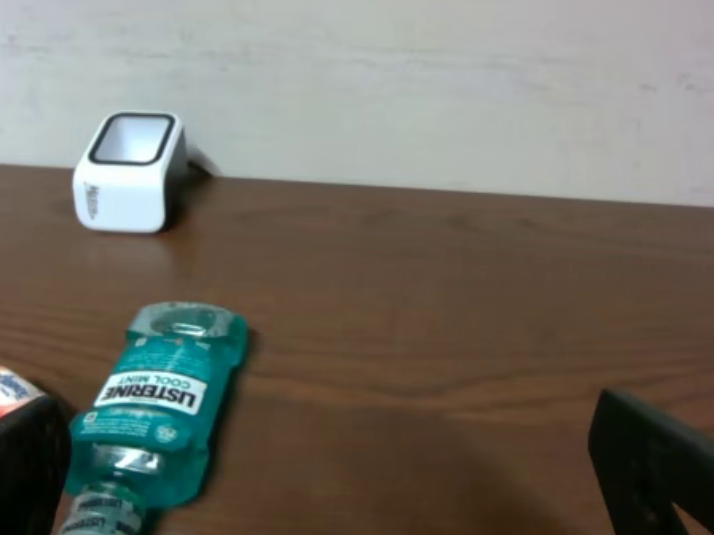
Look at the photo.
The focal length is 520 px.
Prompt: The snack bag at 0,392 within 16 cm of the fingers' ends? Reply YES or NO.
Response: NO

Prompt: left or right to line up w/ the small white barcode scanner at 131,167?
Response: left

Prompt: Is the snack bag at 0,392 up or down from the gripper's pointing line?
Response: down

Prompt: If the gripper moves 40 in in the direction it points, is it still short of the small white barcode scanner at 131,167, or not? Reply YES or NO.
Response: NO

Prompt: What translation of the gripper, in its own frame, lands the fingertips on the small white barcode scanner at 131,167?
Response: left 17.7 cm, down 5.4 cm, forward 39.4 cm

